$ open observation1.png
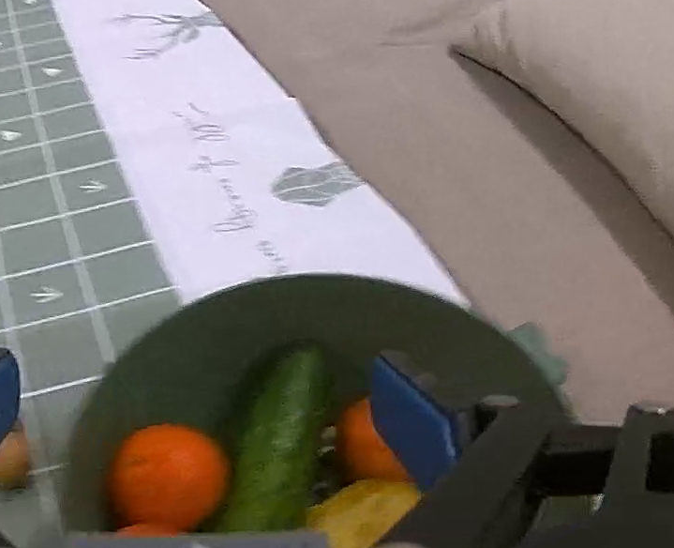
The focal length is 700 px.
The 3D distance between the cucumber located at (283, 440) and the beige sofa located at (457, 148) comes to 12.5 inches.
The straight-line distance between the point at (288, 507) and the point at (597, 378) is 8.5 inches.
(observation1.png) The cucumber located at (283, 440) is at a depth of 11.0 inches.
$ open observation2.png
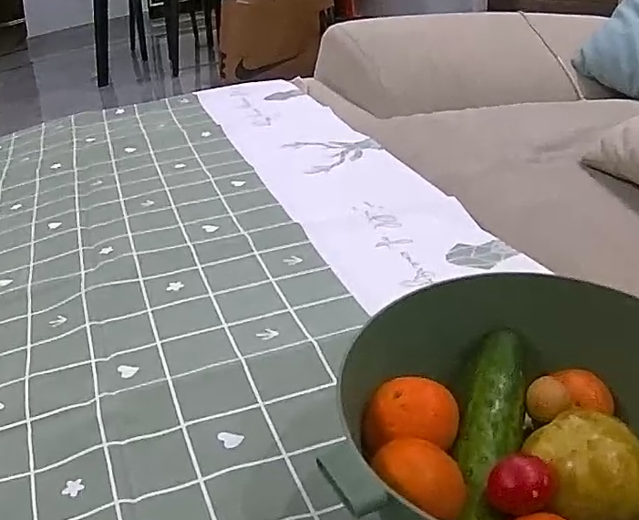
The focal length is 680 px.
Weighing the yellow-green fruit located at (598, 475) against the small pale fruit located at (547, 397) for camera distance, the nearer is the yellow-green fruit.
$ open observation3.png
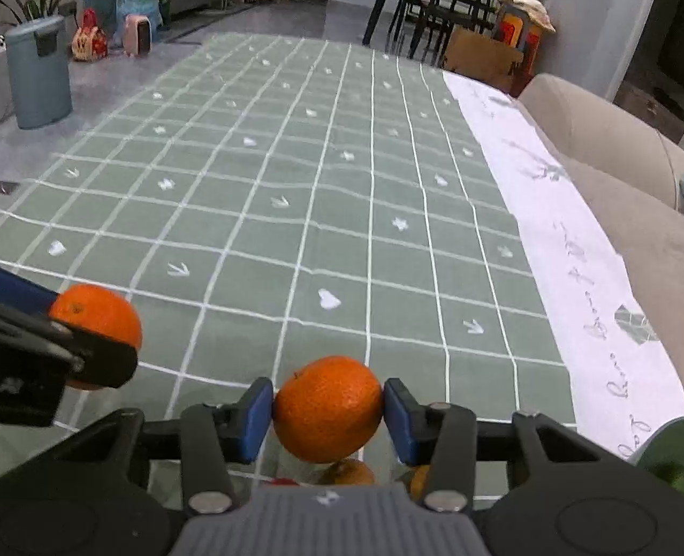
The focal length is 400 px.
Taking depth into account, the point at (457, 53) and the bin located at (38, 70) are 84.2 inches apart.
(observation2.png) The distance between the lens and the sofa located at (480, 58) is 40.7 inches.
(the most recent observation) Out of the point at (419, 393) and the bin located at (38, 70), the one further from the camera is the bin located at (38, 70).
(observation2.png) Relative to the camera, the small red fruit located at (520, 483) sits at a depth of 10.6 inches.
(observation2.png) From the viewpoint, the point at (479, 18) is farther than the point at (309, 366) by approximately 27.2 inches.
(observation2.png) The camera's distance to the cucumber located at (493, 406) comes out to 12.6 inches.
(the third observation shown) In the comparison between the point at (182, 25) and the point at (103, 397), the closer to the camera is the point at (103, 397).
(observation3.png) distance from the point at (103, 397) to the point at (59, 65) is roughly 58.8 inches
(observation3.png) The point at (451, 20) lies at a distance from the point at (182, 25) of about 76.2 inches.
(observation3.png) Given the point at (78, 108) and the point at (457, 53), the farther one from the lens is the point at (457, 53).
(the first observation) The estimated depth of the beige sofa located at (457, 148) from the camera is 20.7 inches.
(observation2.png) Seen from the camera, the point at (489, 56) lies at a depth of 41.0 inches.
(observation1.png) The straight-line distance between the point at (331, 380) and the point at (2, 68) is 18.6 inches.
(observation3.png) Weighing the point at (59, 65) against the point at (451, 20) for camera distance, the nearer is the point at (59, 65).
